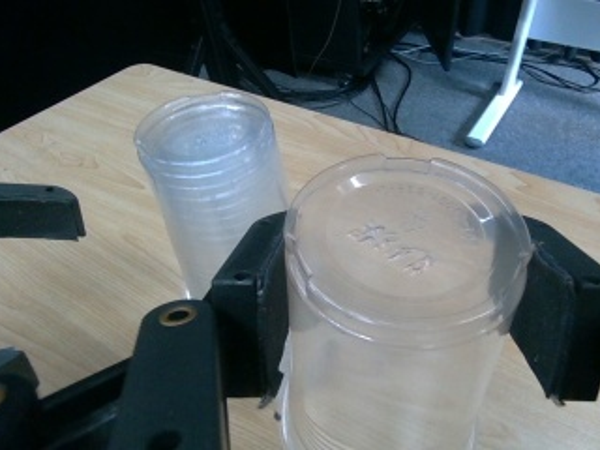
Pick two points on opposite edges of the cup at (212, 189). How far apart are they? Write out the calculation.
Real size ≈ 4.7 cm
Edges: (162, 207), (279, 167)
Size in the image = √((279 - 162)² + (207 - 167)²) = 124 px
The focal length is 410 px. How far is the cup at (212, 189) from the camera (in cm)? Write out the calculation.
Depth = focal length × real size / size in the image = 410 × 4.7 / 124 = 15.5 cm
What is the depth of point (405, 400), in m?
0.081
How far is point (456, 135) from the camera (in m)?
1.508
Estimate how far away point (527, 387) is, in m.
0.264
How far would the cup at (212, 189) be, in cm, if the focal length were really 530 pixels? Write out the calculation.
Depth = focal length × real size / size in the image = 530 × 4.7 / 124 = 20.1 cm
